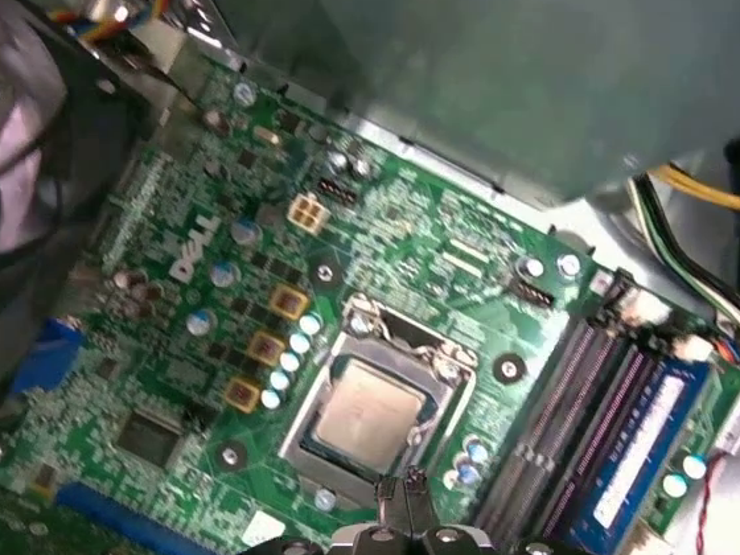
(1) Quick one: depth of the metal-framed socket at [407, 346]? Report lengths in mm.
Solution: 187mm
(2) Quick one: depth of the cpu at [364, 412]? Report lengths in mm.
Solution: 184mm
(3) Quick one: depth of the green motherboard at [204, 368]? Report lengths in mm.
Solution: 190mm
(4) Quick one: depth of the spot at [288, 16]? Report lengths in mm.
Solution: 145mm
(5) Quick one: depth of the spot at [15, 284]? Report lengths in mm.
Solution: 134mm
(6) Quick one: depth of the spot at [716, 114]? Report lengths in mm.
Solution: 92mm
(7) I'm wondering how far the cpu at [364, 412] is from the green motherboard at [204, 368]. Report lengths in mm.
Solution: 61mm
